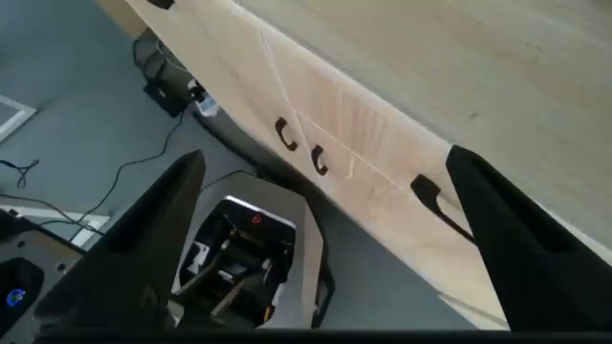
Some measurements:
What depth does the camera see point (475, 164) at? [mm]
Depth: 106 mm.
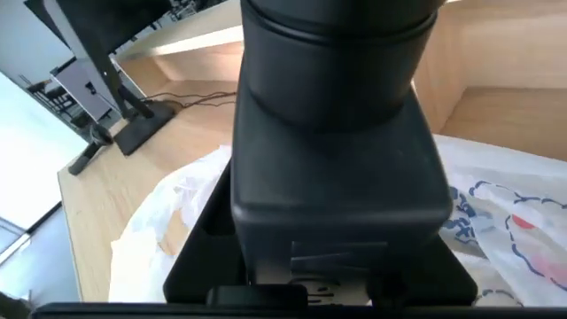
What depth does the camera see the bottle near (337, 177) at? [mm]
Depth: 59 mm.
